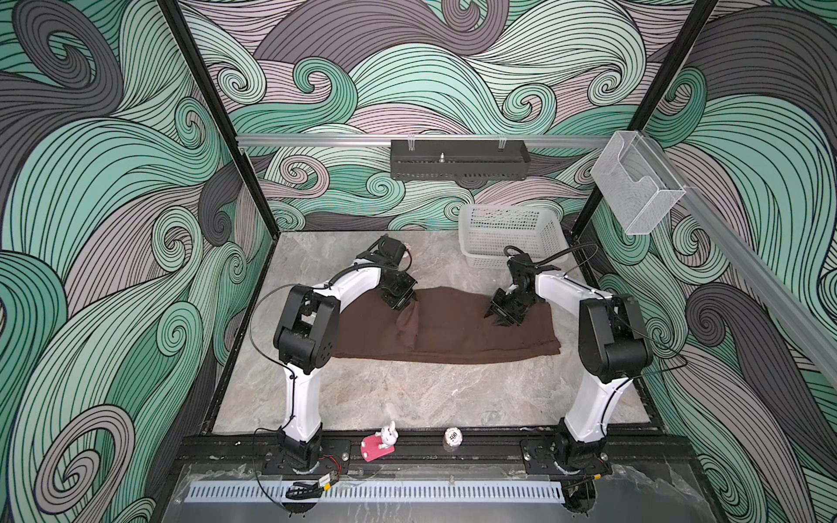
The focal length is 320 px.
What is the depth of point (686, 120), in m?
0.797
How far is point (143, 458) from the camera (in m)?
0.660
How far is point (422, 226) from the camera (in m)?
1.285
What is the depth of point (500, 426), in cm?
81.0
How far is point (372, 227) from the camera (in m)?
1.268
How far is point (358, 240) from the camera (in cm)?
122.2
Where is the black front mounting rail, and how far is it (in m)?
(636, 450), 0.760 m
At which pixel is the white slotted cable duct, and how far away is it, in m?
(470, 491), 0.709 m
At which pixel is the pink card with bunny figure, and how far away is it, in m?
(380, 444), 0.721 m
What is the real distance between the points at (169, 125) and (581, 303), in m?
0.963
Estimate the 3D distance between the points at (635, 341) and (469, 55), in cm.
76.3
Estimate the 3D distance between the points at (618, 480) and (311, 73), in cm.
125.8
